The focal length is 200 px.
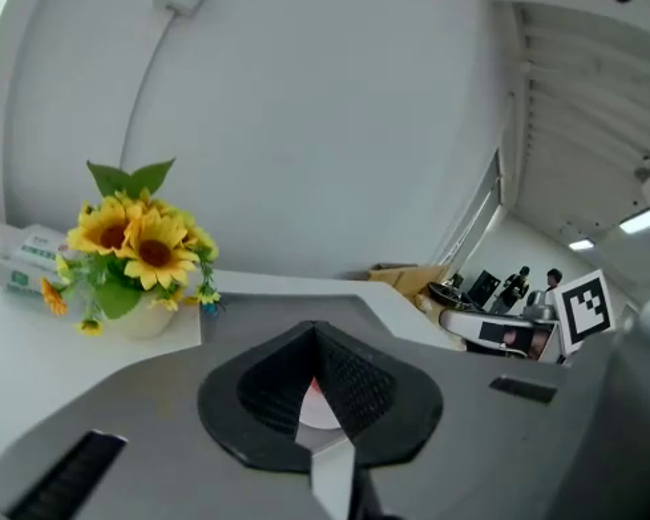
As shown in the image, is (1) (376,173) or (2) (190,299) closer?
(2) (190,299)

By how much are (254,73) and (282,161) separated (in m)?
0.214

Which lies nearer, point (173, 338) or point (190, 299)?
point (173, 338)

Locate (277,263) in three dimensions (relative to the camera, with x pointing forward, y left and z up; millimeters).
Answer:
(658, 158, -15)

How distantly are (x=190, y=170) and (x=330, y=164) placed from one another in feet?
1.216

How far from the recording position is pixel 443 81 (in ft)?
1.829

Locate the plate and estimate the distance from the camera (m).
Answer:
[318,410], 0.258 m

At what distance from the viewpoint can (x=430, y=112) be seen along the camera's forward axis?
0.623 meters

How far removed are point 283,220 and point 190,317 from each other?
36.6 cm

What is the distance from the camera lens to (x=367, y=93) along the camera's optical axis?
448 mm

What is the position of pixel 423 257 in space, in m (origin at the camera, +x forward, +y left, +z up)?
(1.520, -0.773, 0.006)

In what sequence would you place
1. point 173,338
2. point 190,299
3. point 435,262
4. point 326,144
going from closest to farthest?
point 173,338, point 190,299, point 326,144, point 435,262

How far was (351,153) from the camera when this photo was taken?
0.552 meters

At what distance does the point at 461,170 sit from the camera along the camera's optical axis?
1.092m

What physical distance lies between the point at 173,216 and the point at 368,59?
0.606 meters

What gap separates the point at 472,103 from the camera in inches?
29.59

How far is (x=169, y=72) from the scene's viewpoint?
202 millimetres

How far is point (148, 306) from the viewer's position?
171 mm
